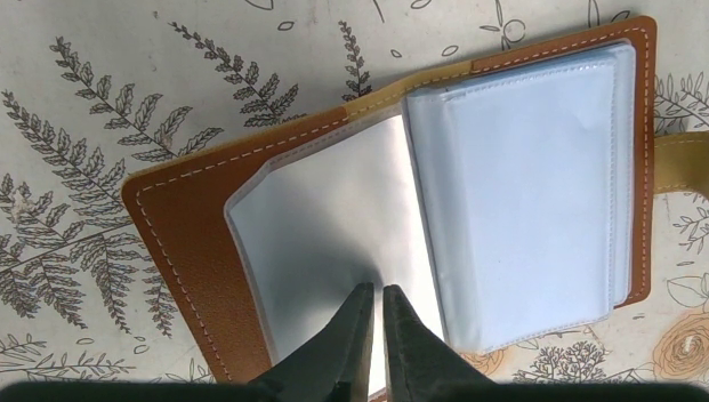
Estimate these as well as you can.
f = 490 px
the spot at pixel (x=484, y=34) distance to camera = 14.3 cm
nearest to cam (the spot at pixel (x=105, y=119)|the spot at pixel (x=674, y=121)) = the spot at pixel (x=105, y=119)
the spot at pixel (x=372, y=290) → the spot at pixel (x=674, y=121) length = 12.0 cm
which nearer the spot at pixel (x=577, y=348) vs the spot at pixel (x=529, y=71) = the spot at pixel (x=529, y=71)
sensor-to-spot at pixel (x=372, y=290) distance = 13.6 cm
